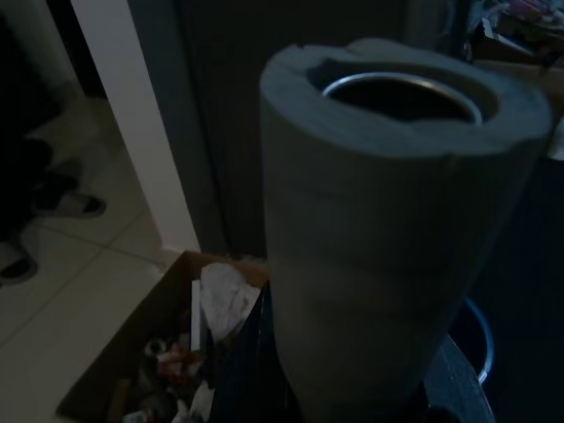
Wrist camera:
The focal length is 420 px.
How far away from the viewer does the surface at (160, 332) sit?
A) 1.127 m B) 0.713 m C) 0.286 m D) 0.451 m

B

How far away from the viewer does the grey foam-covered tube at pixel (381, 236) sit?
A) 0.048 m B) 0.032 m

A

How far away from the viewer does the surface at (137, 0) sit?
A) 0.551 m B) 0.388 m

A

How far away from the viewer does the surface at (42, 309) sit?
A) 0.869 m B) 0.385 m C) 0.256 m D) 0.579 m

A

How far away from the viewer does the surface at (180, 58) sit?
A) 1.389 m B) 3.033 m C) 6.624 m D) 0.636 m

D

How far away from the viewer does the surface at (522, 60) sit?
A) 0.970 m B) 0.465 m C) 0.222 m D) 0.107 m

A

